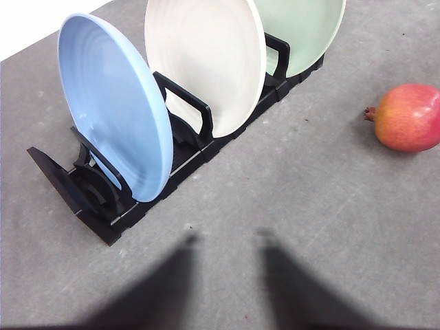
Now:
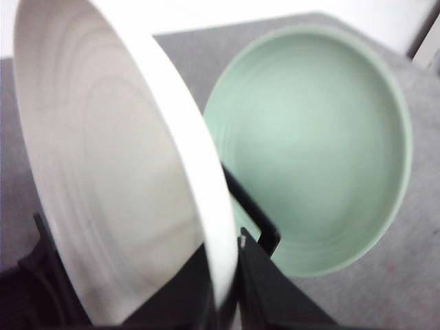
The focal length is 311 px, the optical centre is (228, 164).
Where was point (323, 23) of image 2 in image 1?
out of view
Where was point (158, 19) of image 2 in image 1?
out of view
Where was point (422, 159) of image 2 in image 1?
out of view
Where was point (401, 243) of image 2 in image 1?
[377, 47]
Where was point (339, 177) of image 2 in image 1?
out of view
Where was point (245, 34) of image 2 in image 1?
out of view
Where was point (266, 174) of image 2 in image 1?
[271, 22]
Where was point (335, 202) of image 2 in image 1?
[316, 16]
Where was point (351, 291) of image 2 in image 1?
[346, 80]
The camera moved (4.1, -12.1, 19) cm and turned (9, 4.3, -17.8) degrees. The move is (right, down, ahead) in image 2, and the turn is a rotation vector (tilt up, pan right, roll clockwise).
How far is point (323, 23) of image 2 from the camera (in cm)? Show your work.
Match in image 1: out of view, so can't triangulate
Depth by eye ≈ 78.8 cm
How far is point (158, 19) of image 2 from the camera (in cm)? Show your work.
Match in image 1: out of view, so can't triangulate
Depth by eye ≈ 58.0 cm
